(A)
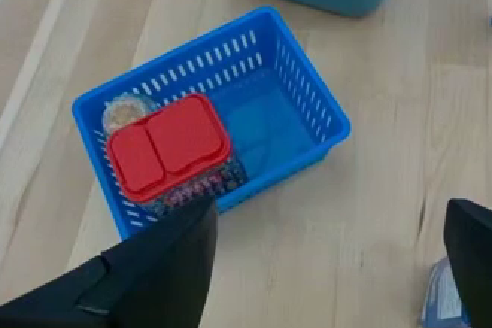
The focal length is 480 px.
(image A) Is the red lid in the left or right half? left
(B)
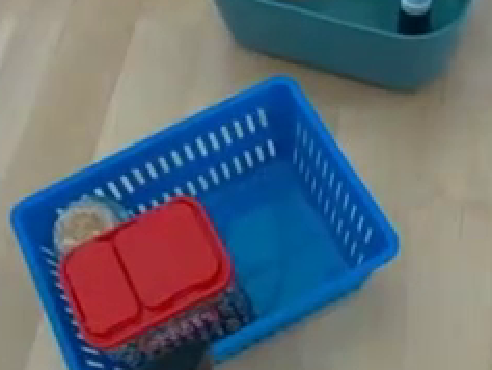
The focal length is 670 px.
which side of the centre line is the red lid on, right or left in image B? left
